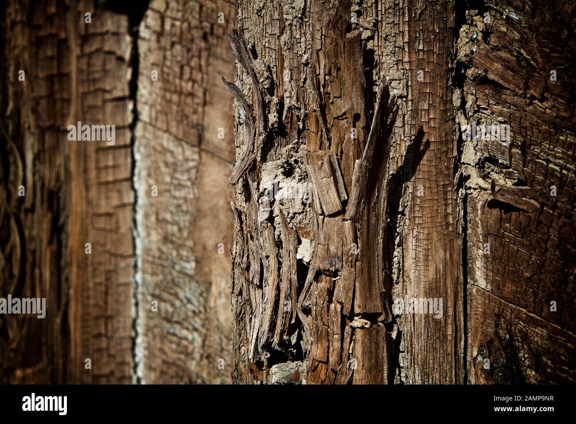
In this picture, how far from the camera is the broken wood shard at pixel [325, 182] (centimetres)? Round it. about 43cm
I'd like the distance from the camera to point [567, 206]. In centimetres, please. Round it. about 43cm
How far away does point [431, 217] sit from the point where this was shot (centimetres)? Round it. about 45cm
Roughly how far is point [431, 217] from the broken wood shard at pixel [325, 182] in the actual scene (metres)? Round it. about 0.10m
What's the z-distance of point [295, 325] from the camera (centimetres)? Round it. about 45cm
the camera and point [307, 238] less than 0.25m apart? no
